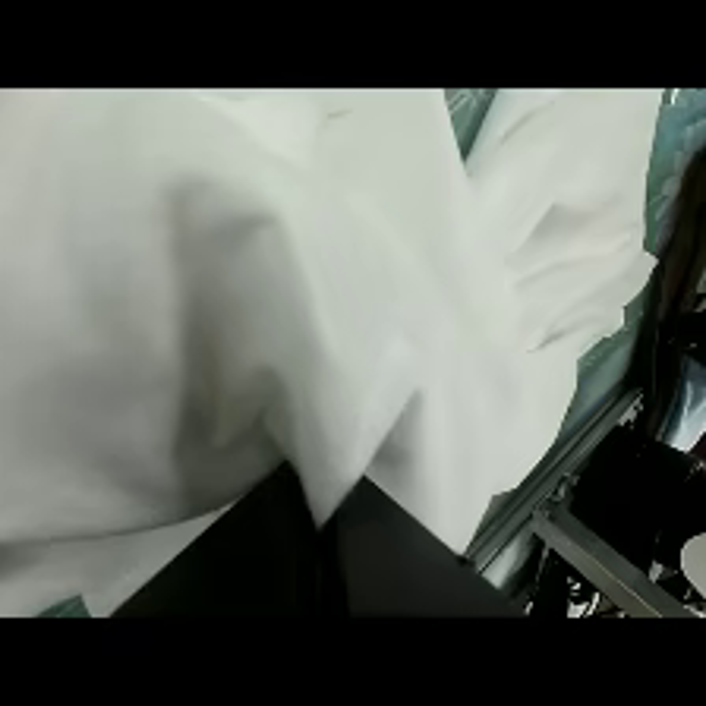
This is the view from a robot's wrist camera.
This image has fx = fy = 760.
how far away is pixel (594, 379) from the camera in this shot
~22.1 in.
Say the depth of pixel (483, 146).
~12.6 in.
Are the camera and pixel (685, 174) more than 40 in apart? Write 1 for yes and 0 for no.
0
